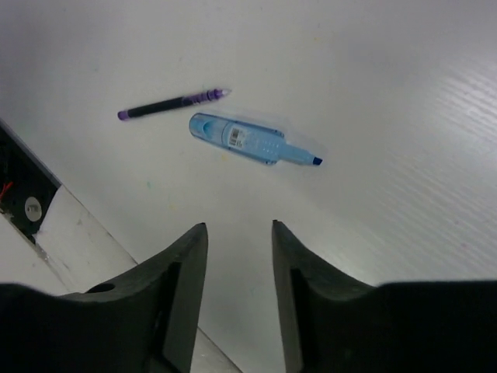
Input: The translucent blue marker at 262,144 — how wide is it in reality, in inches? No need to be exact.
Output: 1 in
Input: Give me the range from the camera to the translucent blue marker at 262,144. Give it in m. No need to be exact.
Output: 0.23 m
